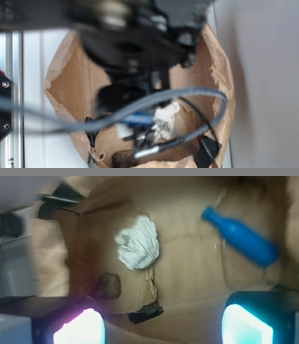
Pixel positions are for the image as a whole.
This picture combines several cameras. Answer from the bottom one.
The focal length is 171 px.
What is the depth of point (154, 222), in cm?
24.1
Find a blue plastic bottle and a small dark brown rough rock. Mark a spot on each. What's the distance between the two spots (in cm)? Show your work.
Blue plastic bottle: pixel (240, 237), depth ~ 21.1 cm
Small dark brown rough rock: pixel (108, 285), depth ~ 22.8 cm
Difference across the image ~ 18.2 cm
Depth difference = 22.8 - 21.1 = 1.7 cm
Distance = sqrt(difference across the image**2 + depth difference**2) = sqrt(18.2**2 + 1.7**2) = 18.3 cm
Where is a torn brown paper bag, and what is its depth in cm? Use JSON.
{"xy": [185, 271], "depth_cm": 23.9}
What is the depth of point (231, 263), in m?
0.232
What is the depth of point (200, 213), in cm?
23.7
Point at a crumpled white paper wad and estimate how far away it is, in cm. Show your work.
Location: (137, 243)
Edges: (120, 260), (156, 231)
Size in pixels = sqrt((156 - 120)**2 + (260 - 231)**2) = 46 px
Actual size ~ 5.7 cm
Depth = focal length * actual size / size in pixels = 171 * 5.7 / 46 = 21.2 cm
